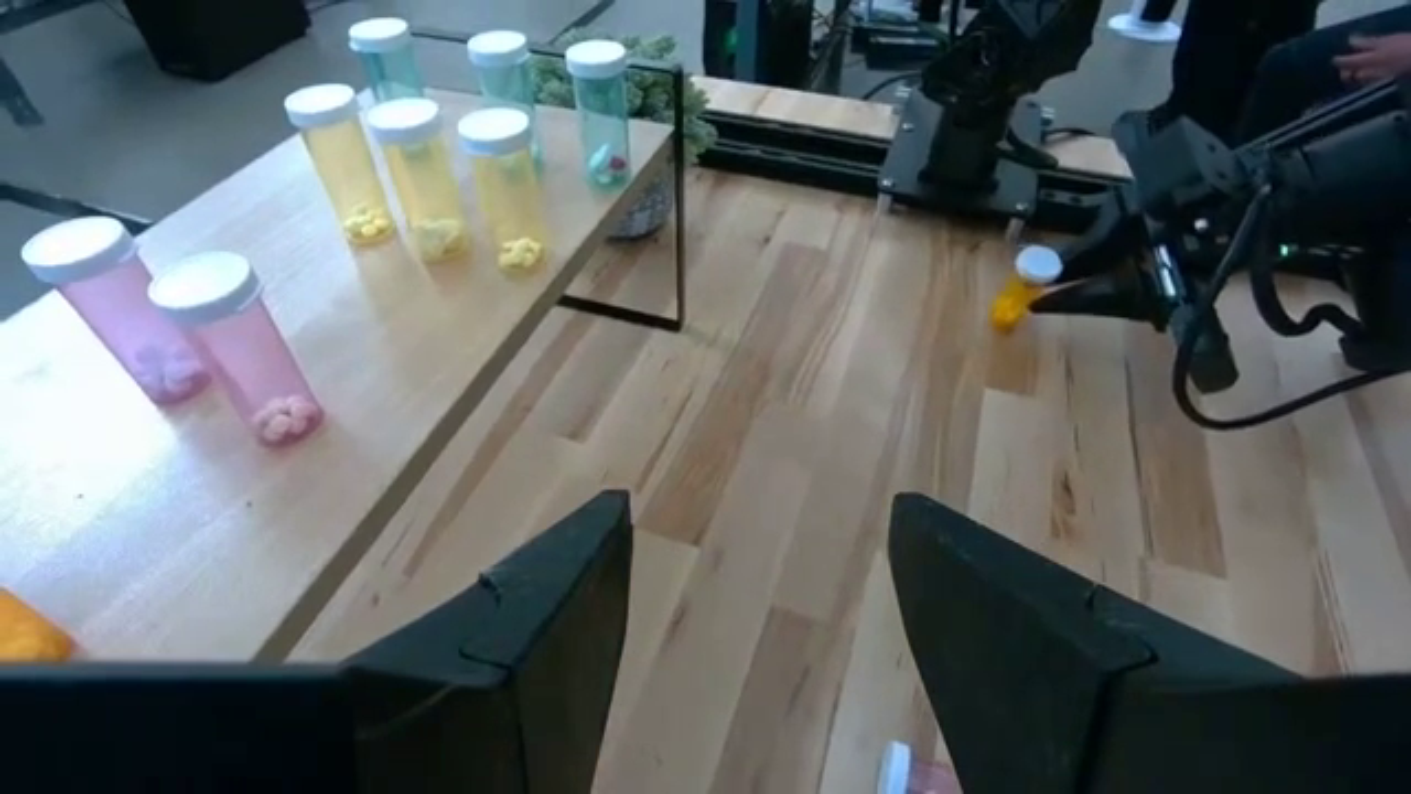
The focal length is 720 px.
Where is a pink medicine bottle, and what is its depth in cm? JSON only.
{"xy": [203, 290], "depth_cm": 19.8}
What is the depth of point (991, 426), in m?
0.439
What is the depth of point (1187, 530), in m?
0.387
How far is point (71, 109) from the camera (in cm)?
254.7
